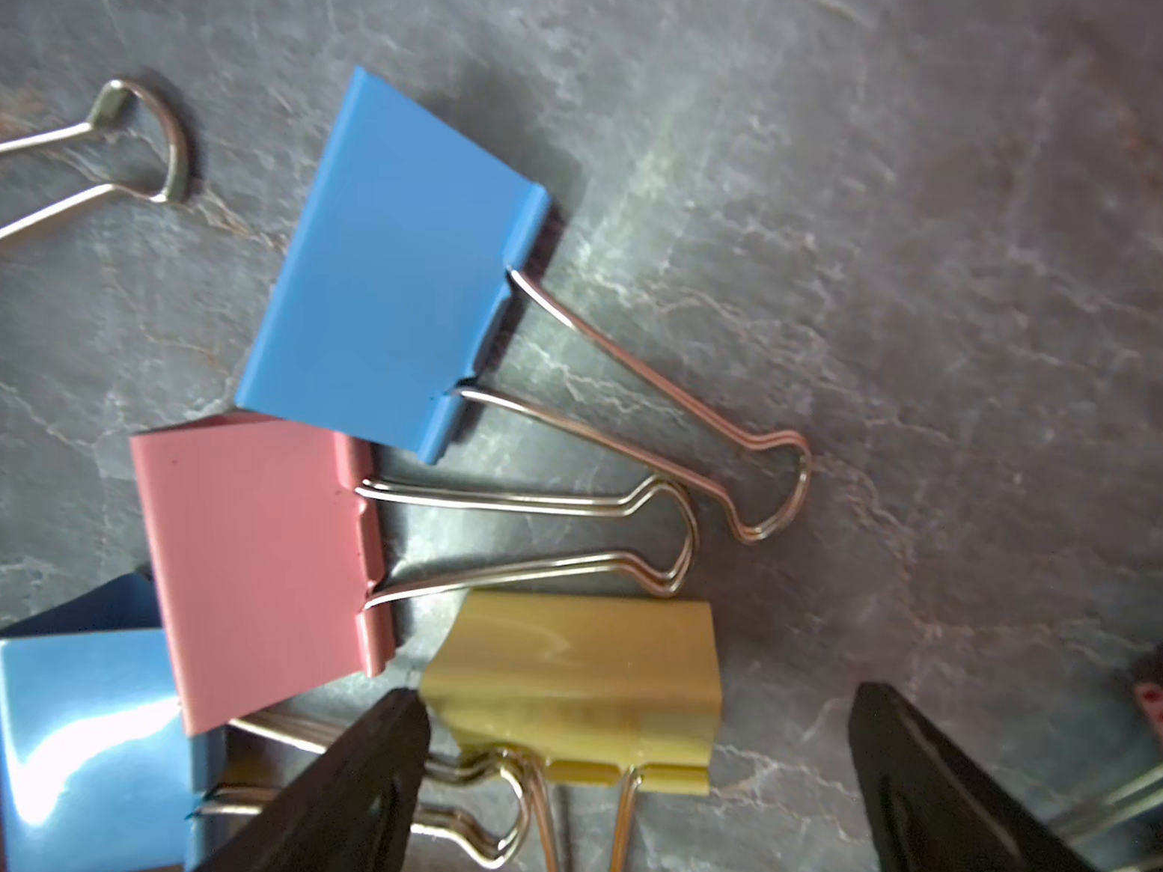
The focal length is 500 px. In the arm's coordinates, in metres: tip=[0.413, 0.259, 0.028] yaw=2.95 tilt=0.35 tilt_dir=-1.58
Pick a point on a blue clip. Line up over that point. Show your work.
Blue clip: at (390, 272)
Going straight down, the gripper lands at: (634, 722)
Offset right in the picture ~ -0.041 m
Offset up in the picture ~ 0.077 m
Picture right, in the arm's axes = (cos(yaw), sin(yaw)) = (cos(2.95), sin(2.95)) = (-0.982, 0.190)
Picture up, in the arm's axes = (-sin(yaw), cos(yaw)) = (-0.190, -0.982)
Move = offset right * picture right + offset up * picture up = -0.041 * (-0.982, 0.190) + 0.077 * (-0.190, -0.982) = (0.026, -0.083) m
Goal = tip + move = (0.413, 0.259) + (0.026, -0.083) = (0.439, 0.176) m
Length of the move = sqrt(0.026**2 + (-0.083)**2) = 0.087 m
Lined up to begin with (within 0.02 m)? 0.087 >= 0.02, so no
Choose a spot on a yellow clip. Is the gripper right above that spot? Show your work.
Yellow clip: at (575, 676)
Going straight down, the gripper lands at: (634, 722)
Offset right in the picture ~ -0.010 m
Offset up in the picture ~ 0.013 m
Picture right, in the arm's axes = (cos(yaw), sin(yaw)) = (cos(2.95), sin(2.95)) = (-0.982, 0.190)
Picture up, in the arm's axes = (-sin(yaw), cos(yaw)) = (-0.190, -0.982)
Move = offset right * picture right + offset up * picture up = -0.010 * (-0.982, 0.190) + 0.013 * (-0.190, -0.982) = (0.007, -0.015) m
Goal = tip + move = (0.413, 0.259) + (0.007, -0.015) = (0.420, 0.244) m
Length of the move = sqrt(0.007**2 + (-0.015)**2) = 0.017 m
Lined up (within 0.02 m)? 0.017 < 0.02, so yes
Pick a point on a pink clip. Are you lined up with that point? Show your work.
Pink clip: at (255, 567)
Going straight down, the gripper lands at: (634, 722)
Offset right in the picture ~ -0.070 m
Offset up in the picture ~ 0.027 m
Picture right, in the arm's axes = (cos(yaw), sin(yaw)) = (cos(2.95), sin(2.95)) = (-0.982, 0.190)
Picture up, in the arm's axes = (-sin(yaw), cos(yaw)) = (-0.190, -0.982)
Move = offset right * picture right + offset up * picture up = -0.070 * (-0.982, 0.190) + 0.027 * (-0.190, -0.982) = (0.064, -0.040) m
Goal = tip + move = (0.413, 0.259) + (0.064, -0.040) = (0.477, 0.219) m
Length of the move = sqrt(0.064**2 + (-0.040)**2) = 0.075 m
Lined up (within 0.02 m)? 0.075 >= 0.02, so no
